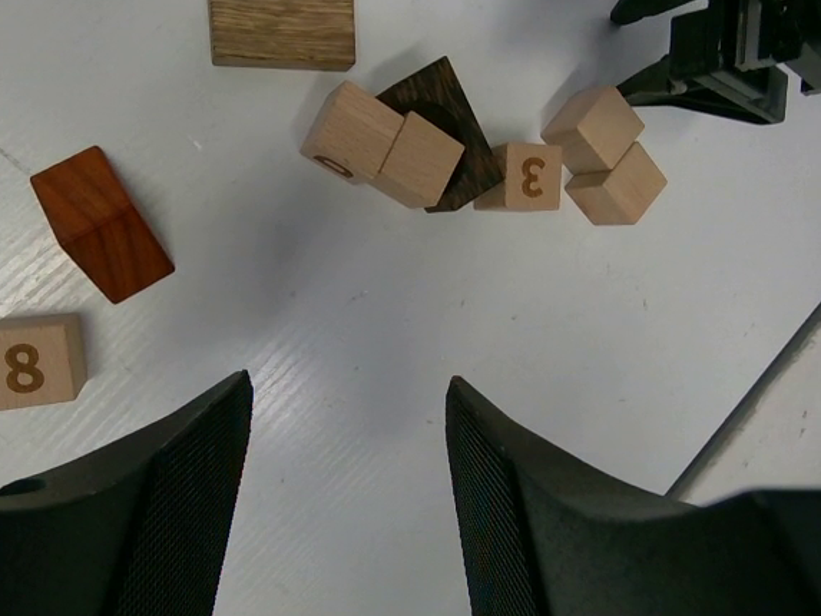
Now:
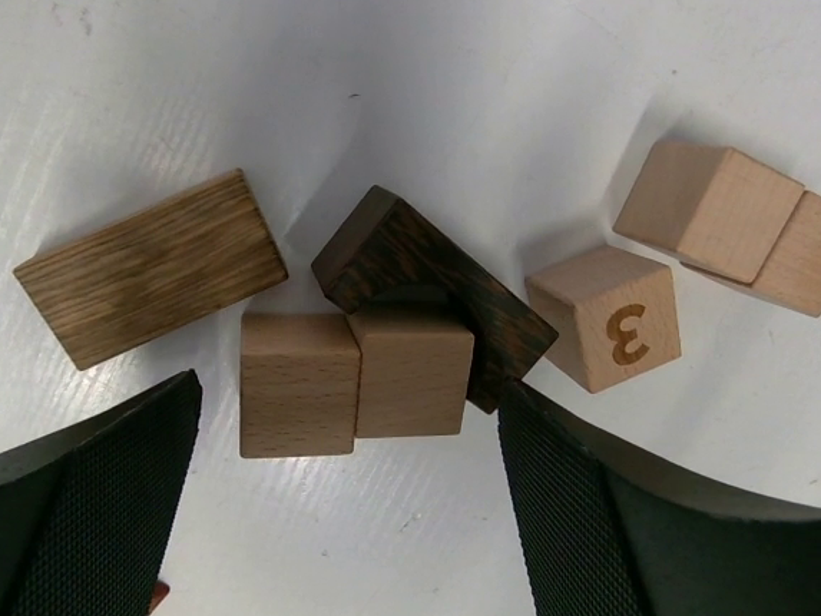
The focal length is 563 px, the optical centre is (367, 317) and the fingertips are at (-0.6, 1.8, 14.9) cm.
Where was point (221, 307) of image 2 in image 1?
[314, 61]
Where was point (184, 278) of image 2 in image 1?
[300, 31]
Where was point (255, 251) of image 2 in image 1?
[344, 37]
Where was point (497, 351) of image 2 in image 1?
[470, 170]
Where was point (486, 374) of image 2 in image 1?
[460, 181]
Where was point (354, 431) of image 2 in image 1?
[383, 164]
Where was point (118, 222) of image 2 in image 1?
out of view
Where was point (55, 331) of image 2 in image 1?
[214, 23]
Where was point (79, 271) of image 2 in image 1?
out of view
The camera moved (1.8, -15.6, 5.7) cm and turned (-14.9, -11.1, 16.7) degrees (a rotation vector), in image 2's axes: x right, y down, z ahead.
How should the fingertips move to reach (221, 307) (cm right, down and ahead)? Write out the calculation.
Same point in image 1: (314, 61)
Lens distortion: small
Without the rotation = (314, 61) rotated by (14.9, 11.1, -16.7) degrees = (317, -122)
Shift in y = -122 - 307 = -429 px
Pixels from centre = -122 - 317 = -439 px
Depth = (focal length * move down - pixels from centre * move ahead) / shift = (563 * (-15.6) - (-439) * 5.7) / (-429) = (-8782.8 - (-2502.3)) / (-429) = -6280.5 / (-429) = 14.6 cm
Right of the camera = (x - centre x) * depth / focal length = (221 - 367) * 14.6 / 563 = -3.8 cm
Down from the camera = (y - centre y) * depth / focal length = (307 - 317) * 14.6 / 563 = -0.3 cm
Offset = (right, down, depth) - fingertips = (-3.8, -0.3, 14.6) - (-0.6, 1.8, 14.9) = (-3.2, -2.1, -0.3) cm
Between the fingers? maybe
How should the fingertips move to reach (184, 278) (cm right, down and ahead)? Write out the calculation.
Same point in image 1: (300, 31)
Lens distortion: small
Without the rotation = (300, 31) rotated by (14.9, 11.1, -16.7) degrees = (290, -153)
Shift in y = -153 - 278 = -431 px
Pixels from centre = -153 - 317 = -470 px
Depth = (focal length * move down - pixels from centre * move ahead) / shift = (563 * (-15.6) - (-470) * 5.7) / (-431) = (-8782.8 - (-2679)) / (-431) = -6103.8 / (-431) = 14.2 cm
Right of the camera = (x - centre x) * depth / focal length = (184 - 367) * 14.2 / 563 = -4.6 cm
Down from the camera = (y - centre y) * depth / focal length = (278 - 317) * 14.2 / 563 = -1.0 cm
Offset = (right, down, depth) - fingertips = (-4.6, -1.0, 14.2) - (-0.6, 1.8, 14.9) = (-4.0, -2.8, -0.7) cm
Between the fingers? no
